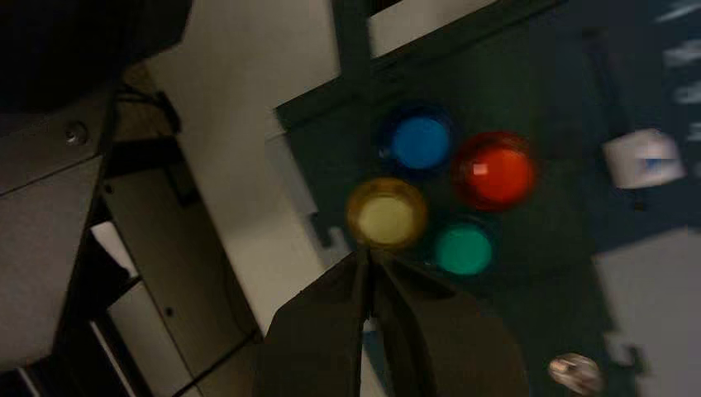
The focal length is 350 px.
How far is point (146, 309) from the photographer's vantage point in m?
0.350

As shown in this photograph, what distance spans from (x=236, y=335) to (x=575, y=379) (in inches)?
15.23

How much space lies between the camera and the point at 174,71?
23.7 centimetres

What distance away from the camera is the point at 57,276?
15.1 centimetres

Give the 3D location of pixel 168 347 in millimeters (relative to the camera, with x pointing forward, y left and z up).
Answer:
(355, 183, -151)

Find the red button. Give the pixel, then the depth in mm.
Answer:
[501,175], 134 mm

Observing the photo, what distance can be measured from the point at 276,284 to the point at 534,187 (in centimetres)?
18.9

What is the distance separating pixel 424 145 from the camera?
0.444ft

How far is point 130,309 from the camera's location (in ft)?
1.092

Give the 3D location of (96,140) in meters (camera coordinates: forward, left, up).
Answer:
(0.133, 0.096, 0.023)

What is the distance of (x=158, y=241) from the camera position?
15.50 inches

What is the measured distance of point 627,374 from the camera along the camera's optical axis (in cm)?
15.5

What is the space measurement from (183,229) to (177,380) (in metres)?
0.173

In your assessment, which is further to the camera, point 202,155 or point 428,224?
point 202,155

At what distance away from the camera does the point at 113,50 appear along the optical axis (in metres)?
0.125

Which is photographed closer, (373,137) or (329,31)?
(373,137)

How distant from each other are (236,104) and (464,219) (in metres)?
0.170

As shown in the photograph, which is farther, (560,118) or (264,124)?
(264,124)
